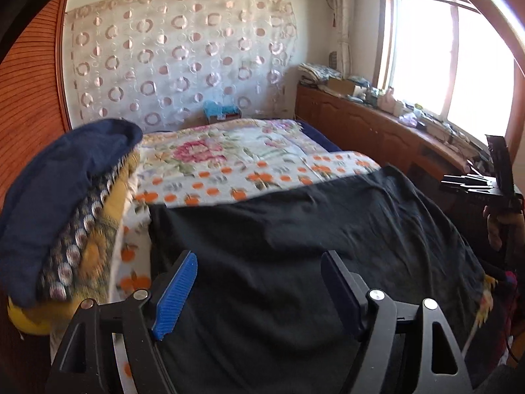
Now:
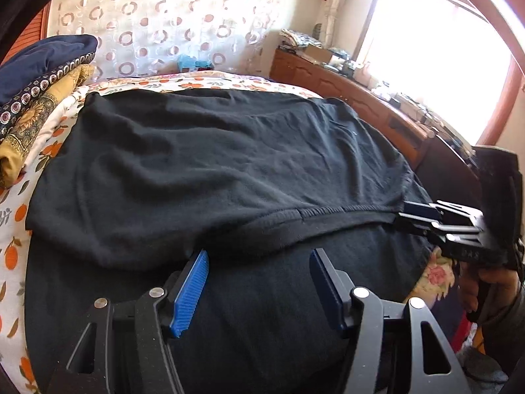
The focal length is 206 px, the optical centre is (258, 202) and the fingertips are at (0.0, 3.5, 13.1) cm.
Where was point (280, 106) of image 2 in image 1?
[356, 200]
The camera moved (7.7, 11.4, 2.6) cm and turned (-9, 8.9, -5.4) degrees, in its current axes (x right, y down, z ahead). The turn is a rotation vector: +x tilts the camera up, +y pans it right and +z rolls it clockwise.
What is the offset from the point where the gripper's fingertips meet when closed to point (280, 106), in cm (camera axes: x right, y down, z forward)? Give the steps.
In image 1: (356, 200)
Lens distortion: too large to triangulate
Estimated depth ≈ 27.7 cm
Right of the camera ≈ 3.1 cm
Down from the camera ≈ -14.1 cm
From the fingertips = (right, down, depth) − fingertips = (3.1, -14.1, 27.7) − (0.0, 3.5, 13.1) = (3.1, -17.6, 14.6) cm
Between the fingers? no
